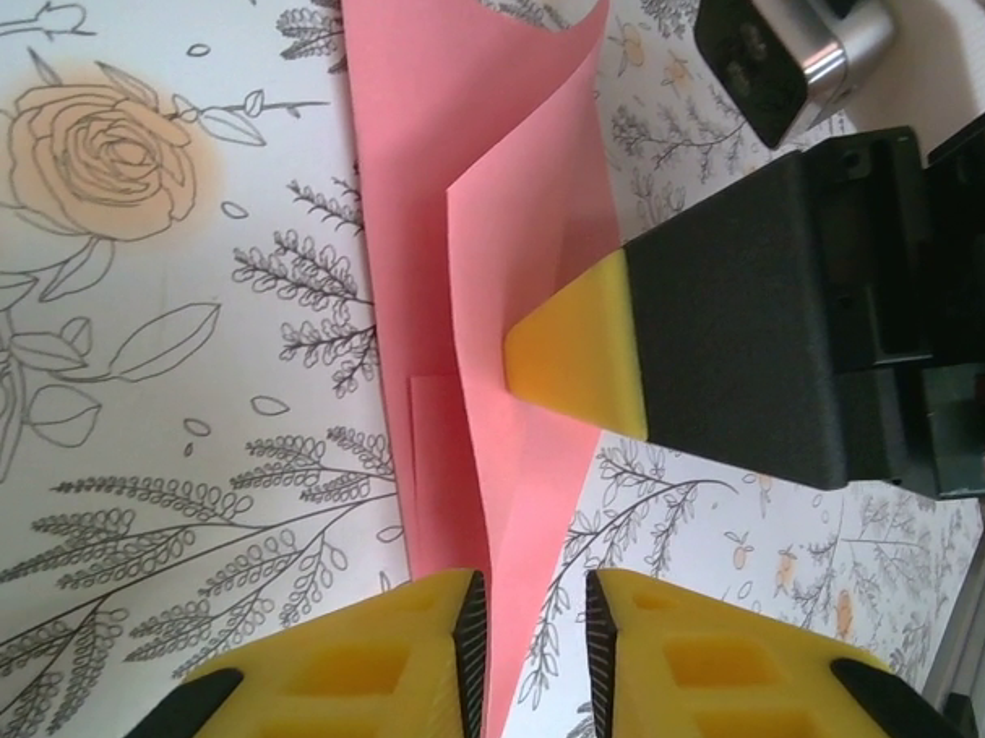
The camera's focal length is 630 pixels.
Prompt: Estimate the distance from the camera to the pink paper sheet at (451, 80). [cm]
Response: I'd estimate 15.9 cm.

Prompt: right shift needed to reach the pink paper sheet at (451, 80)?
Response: no

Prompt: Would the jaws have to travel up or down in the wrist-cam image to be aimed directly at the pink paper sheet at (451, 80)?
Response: It's up.

